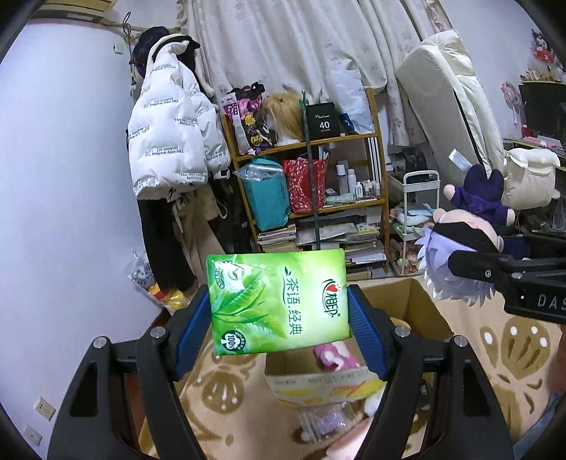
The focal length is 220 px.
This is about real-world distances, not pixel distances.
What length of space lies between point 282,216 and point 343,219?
0.329 m

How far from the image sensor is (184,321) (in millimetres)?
78

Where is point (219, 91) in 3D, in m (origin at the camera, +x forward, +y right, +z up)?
(0.975, -0.329, 0.749)

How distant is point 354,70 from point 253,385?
1213mm

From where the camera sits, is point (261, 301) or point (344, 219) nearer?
point (261, 301)

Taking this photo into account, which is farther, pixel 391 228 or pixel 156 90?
pixel 391 228

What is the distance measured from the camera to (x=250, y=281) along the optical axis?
4.00 inches

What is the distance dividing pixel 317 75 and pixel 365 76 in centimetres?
26.6

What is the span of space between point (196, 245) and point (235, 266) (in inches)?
38.01

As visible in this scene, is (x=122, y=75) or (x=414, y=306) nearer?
(x=414, y=306)

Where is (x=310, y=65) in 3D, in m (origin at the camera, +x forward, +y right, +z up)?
(0.857, 0.154, 0.825)

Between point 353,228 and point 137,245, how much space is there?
1135mm

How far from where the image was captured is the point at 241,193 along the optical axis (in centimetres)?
110.3

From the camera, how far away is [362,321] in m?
0.086

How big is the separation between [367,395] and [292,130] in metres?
0.994

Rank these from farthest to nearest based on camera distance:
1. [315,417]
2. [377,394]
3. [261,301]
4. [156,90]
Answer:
[156,90] → [315,417] → [377,394] → [261,301]

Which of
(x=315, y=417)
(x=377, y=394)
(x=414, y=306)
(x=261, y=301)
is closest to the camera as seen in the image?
(x=261, y=301)

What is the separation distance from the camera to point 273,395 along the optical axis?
0.285 meters

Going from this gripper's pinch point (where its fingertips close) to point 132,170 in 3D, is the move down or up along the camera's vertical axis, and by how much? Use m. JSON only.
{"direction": "up", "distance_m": 0.228}

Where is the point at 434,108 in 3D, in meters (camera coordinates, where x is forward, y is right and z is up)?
(0.662, 0.673, 0.533)

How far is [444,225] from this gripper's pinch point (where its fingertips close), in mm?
131

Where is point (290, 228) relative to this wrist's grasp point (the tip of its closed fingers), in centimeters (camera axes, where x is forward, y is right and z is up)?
(93.0, 5.1, 4.4)

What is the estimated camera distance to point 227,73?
3.127 ft

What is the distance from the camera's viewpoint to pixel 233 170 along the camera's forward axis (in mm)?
952

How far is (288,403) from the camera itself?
244 mm

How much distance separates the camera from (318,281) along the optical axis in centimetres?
10.5

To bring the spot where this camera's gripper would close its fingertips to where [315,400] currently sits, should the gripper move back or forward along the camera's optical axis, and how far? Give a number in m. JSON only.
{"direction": "forward", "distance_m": 0.105}
